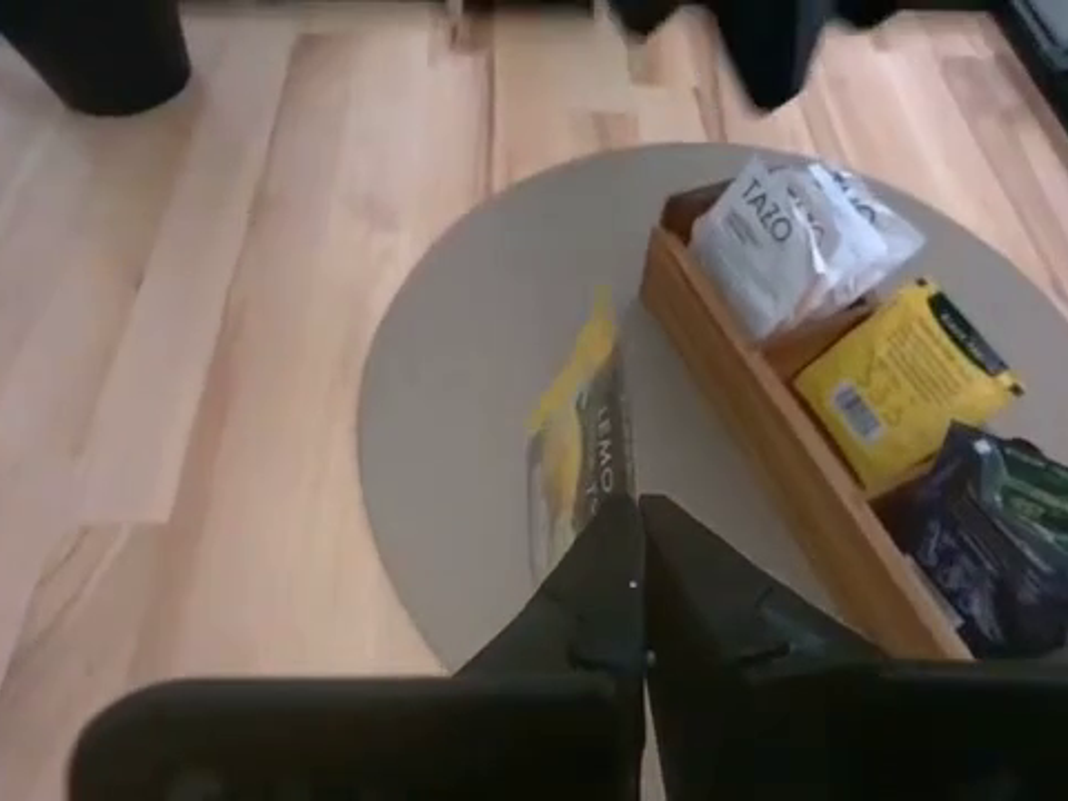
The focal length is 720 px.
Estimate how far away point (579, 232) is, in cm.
41.1
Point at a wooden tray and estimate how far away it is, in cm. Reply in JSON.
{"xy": [891, 604], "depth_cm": 26.8}
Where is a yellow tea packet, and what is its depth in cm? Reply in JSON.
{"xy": [911, 377], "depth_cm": 30.5}
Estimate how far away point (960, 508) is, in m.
0.264
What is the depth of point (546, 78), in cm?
48.8
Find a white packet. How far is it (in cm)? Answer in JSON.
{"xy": [750, 236], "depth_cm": 32.0}
